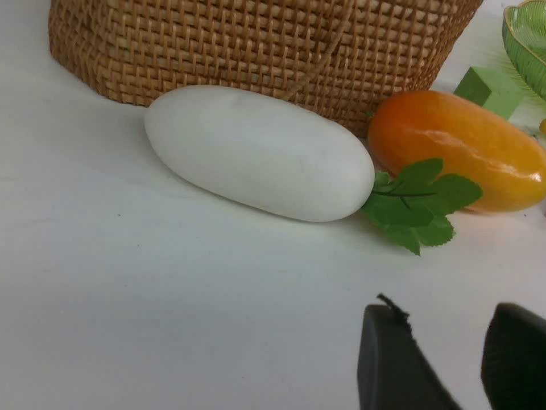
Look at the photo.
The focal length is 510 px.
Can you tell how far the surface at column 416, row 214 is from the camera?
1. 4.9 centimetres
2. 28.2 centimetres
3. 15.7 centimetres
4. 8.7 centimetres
2
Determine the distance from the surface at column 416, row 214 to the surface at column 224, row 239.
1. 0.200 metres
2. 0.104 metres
2
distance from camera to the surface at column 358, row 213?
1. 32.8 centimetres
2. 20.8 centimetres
1
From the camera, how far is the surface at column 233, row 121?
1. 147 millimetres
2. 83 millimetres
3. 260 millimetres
3
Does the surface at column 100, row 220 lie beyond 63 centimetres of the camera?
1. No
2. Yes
1
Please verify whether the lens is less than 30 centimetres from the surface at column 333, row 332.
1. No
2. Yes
2
